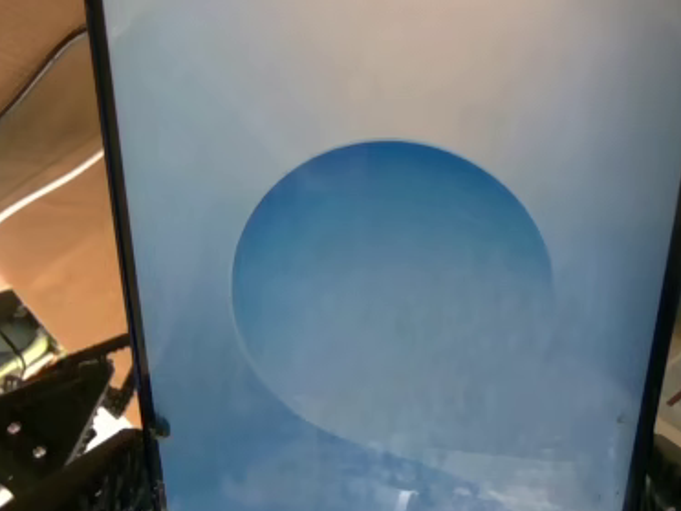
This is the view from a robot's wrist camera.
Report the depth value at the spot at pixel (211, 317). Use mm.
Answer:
It's 87 millimetres away.
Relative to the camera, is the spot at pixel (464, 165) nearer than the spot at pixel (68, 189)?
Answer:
yep
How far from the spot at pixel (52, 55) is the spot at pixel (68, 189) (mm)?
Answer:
~312 millimetres
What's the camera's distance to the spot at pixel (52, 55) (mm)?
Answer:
I'd estimate 378 millimetres.
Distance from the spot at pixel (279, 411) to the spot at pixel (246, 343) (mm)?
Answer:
About 12 millimetres.
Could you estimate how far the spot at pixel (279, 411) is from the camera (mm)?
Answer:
90 millimetres.
